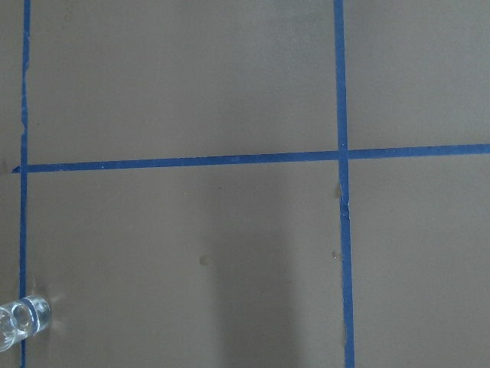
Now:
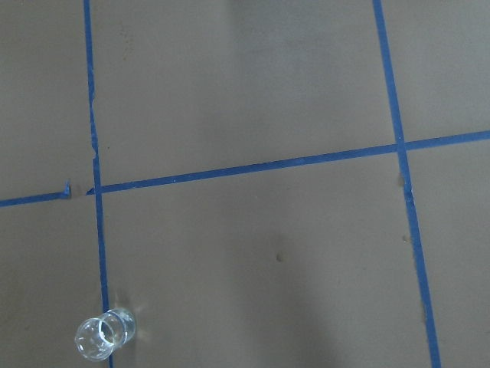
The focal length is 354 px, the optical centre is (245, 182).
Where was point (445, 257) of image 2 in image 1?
[375, 278]
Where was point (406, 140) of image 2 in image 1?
[349, 148]
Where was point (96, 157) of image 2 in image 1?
[24, 133]
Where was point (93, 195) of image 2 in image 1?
[19, 174]
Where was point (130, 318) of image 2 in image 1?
[44, 308]
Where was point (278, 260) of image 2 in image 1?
[201, 263]
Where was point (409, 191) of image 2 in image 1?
[346, 204]
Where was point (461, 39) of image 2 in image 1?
[424, 40]
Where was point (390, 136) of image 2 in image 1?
[333, 141]
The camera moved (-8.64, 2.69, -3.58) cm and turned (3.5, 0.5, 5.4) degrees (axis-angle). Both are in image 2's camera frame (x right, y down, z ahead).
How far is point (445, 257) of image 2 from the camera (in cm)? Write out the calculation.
Match in image 1: (375, 278)
Lens distortion: small
With the camera's turn undone = (375, 278) rotated by (-3.5, -0.5, -5.4) degrees = (383, 288)
Parallax in x = 383 − 445 = -62 px
Pixels from centre = 383 − 245 = 138 px
Depth = (focal length × move right − pixels from centre × move ahead) ÷ parallax = (354 × (-8.64) − 138 × (-3.58)) ÷ (-62) = (-3058.56 − (-494.04)) ÷ (-62) = -2564.52 ÷ (-62) = 41.4 cm
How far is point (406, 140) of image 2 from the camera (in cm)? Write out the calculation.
Match in image 1: (349, 148)
Lens distortion: small
With the camera's turn undone = (349, 148) rotated by (-3.5, -0.5, -5.4) degrees = (343, 160)
Parallax in x = 343 − 406 = -63 px
Pixels from centre = 343 − 245 = 98 px
Depth = (focal length × move right − pixels from centre × move ahead) ÷ parallax = (354 × (-8.64) − 98 × (-3.58)) ÷ (-63) = (-3058.56 − (-350.84)) ÷ (-63) = -2707.72 ÷ (-63) = 43.0 cm
